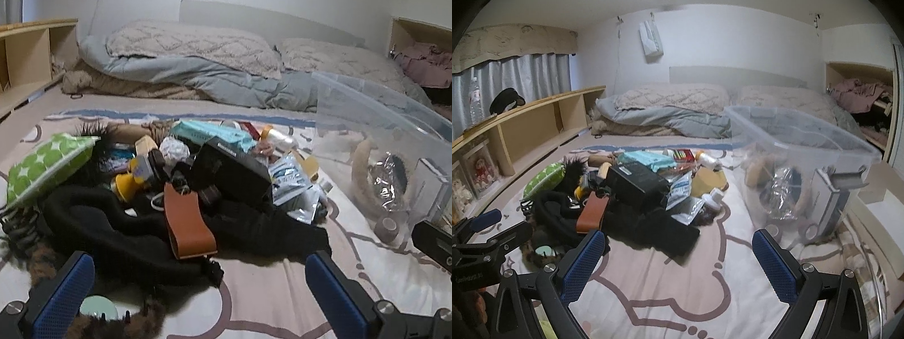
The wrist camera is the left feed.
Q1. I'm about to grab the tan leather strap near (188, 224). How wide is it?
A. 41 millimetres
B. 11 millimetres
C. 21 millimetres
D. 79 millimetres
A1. A

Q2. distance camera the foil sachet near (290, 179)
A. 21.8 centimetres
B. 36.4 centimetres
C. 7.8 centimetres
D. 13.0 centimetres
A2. B

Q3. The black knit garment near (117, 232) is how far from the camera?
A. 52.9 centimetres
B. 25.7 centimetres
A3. B

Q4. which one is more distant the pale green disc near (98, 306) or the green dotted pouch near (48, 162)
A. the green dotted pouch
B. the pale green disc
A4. A

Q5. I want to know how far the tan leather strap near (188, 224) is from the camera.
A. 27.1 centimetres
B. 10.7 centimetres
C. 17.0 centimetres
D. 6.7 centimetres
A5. A

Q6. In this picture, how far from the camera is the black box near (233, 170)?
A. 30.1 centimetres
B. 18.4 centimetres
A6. A

